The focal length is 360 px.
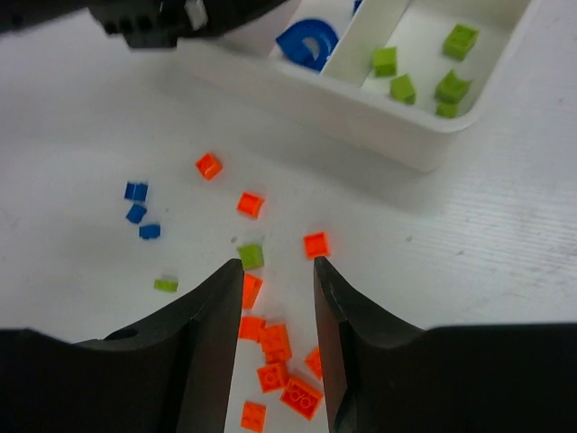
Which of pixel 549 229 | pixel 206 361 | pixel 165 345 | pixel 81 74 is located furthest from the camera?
pixel 81 74

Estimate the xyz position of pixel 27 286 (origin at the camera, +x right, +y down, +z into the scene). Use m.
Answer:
(-0.250, 0.064, 0.335)

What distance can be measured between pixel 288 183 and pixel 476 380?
246mm

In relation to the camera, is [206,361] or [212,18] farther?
[212,18]

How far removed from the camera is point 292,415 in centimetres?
23.7

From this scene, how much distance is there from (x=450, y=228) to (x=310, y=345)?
4.76 inches

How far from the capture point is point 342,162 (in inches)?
10.34

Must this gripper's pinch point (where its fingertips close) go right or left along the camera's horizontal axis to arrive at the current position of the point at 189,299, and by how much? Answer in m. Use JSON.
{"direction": "left", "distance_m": 0.022}

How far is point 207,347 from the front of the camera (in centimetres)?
8.5

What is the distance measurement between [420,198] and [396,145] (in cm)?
4.8

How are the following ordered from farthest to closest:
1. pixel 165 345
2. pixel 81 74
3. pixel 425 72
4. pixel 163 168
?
pixel 81 74, pixel 163 168, pixel 425 72, pixel 165 345

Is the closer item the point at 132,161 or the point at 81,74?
the point at 132,161

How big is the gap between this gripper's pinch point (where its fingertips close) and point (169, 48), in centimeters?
10.7

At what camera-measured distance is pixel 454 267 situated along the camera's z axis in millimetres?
225

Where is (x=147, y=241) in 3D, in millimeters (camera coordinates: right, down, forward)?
(-122, 19, 302)

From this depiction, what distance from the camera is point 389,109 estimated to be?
163 millimetres

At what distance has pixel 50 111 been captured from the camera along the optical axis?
1.233 ft

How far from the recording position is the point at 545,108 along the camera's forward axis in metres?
0.23

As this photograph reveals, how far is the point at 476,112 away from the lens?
150 mm

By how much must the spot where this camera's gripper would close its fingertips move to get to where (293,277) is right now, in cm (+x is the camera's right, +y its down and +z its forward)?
(0.7, 2.3, 10.8)

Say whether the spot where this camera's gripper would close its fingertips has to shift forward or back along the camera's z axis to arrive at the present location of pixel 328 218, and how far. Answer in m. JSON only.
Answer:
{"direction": "forward", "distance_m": 0.108}

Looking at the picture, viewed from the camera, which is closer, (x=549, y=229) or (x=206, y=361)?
(x=206, y=361)

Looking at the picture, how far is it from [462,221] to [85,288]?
1.019ft

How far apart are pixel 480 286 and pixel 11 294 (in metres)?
0.41

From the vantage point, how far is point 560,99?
0.740 ft

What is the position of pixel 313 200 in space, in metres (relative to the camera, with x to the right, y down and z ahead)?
(0.017, -0.014, 0.264)

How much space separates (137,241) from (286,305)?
14.5 centimetres
